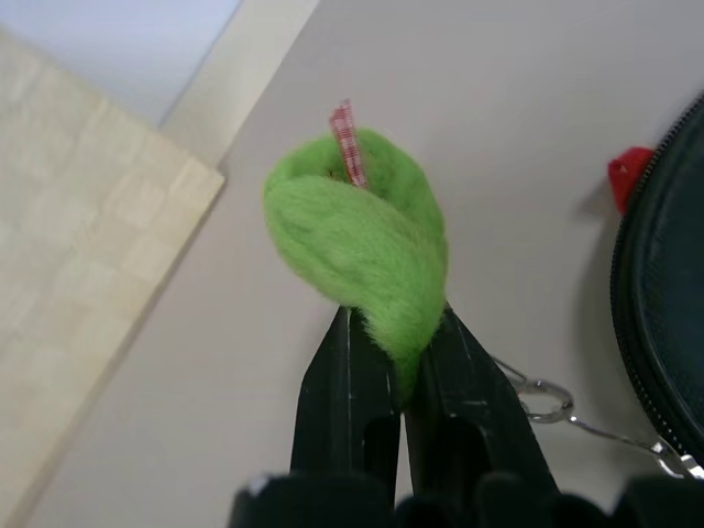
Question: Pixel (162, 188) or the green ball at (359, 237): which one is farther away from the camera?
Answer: Pixel (162, 188).

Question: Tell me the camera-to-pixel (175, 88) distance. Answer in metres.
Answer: Approximately 0.528 metres.

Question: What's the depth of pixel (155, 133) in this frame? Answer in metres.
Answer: Approximately 0.316 metres.

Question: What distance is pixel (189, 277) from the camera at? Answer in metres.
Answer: Approximately 0.340 metres.

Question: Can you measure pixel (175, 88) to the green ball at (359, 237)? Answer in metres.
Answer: Approximately 0.549 metres.

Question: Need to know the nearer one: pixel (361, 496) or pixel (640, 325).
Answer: Pixel (361, 496).

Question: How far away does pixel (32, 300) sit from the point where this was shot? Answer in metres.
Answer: Approximately 0.293 metres.

